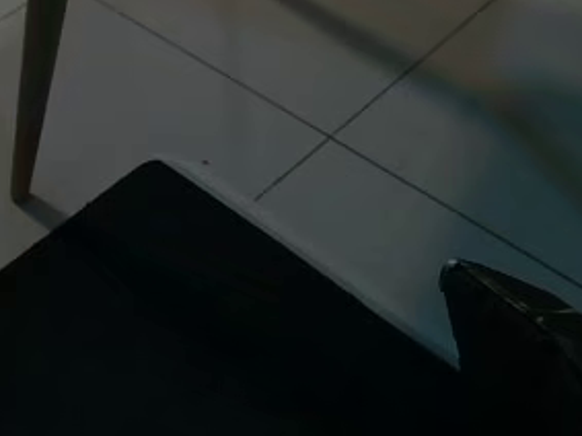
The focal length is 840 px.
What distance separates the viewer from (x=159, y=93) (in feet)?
3.086

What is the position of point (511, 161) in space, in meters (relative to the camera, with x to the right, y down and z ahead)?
(0.226, -0.060, 0.925)

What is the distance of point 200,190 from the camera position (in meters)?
0.851

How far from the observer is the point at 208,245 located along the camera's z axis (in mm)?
804

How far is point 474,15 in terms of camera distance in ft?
3.532

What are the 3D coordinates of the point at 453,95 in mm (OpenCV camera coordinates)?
(179, -138, 983)

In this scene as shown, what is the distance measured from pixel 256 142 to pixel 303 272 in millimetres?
177

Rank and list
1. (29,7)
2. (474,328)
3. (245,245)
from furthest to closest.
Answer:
(245,245)
(29,7)
(474,328)

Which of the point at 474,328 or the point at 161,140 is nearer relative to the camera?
the point at 474,328

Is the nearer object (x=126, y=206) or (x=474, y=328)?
(x=474, y=328)

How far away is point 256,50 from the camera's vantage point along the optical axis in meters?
1.003

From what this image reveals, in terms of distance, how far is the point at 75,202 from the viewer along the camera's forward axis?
82.4 cm

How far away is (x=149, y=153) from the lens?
0.880m

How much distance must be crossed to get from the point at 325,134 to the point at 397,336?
258 millimetres

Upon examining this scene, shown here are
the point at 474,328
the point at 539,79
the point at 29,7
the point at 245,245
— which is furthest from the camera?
the point at 539,79

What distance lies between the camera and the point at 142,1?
3.422ft

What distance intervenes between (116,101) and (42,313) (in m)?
0.291

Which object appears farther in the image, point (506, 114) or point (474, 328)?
point (506, 114)

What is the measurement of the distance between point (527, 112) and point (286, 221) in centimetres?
31.8

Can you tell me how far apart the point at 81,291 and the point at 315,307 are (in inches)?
8.36

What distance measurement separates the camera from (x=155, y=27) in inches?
39.86

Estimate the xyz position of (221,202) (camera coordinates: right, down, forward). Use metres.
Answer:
(-0.070, -0.016, 0.844)
